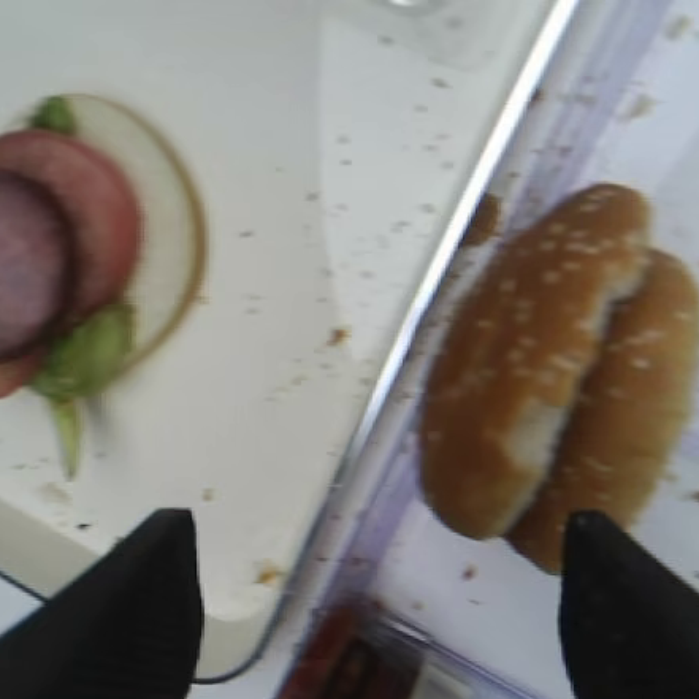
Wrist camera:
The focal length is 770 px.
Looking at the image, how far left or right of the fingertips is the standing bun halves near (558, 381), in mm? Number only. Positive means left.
-34
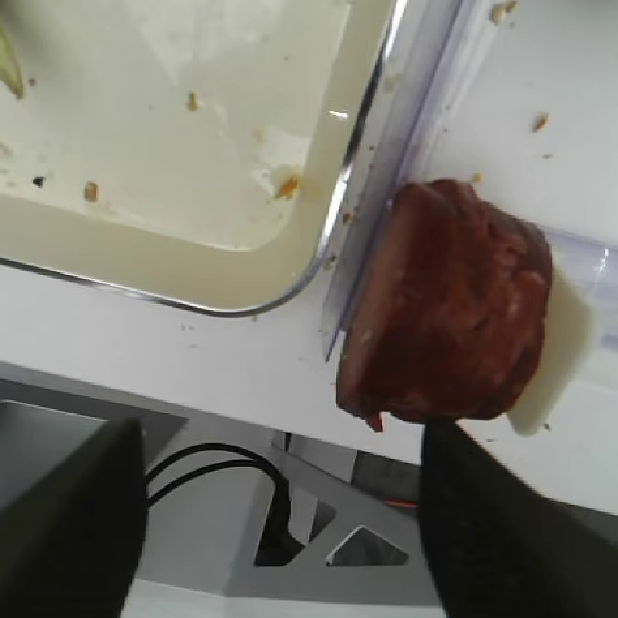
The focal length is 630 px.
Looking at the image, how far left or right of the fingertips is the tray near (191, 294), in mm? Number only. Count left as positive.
28
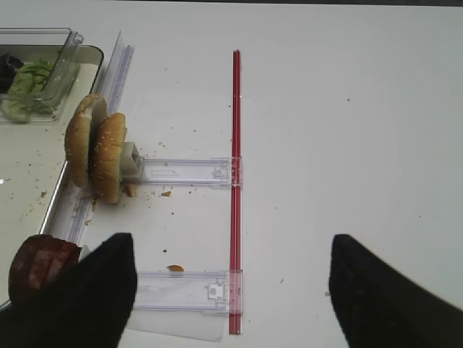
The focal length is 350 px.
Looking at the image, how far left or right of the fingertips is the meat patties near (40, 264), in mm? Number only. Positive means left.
149
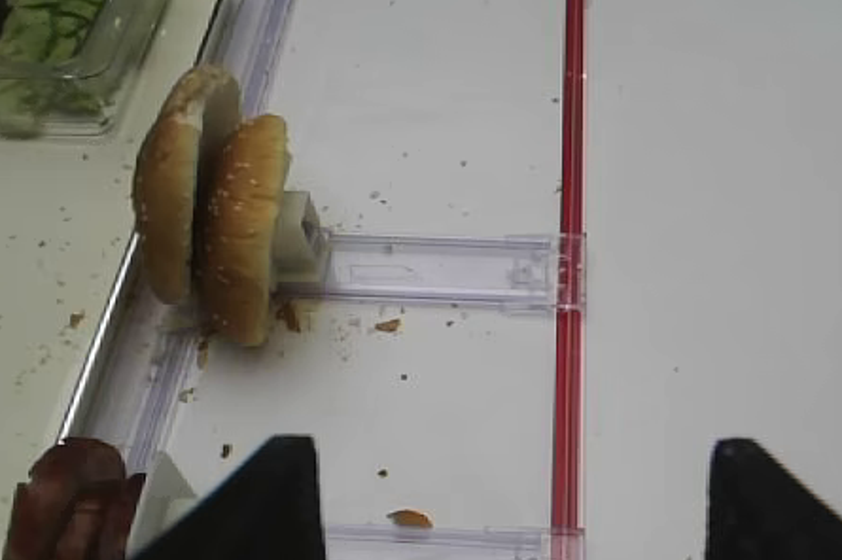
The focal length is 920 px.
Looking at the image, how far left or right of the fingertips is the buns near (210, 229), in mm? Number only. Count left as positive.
109
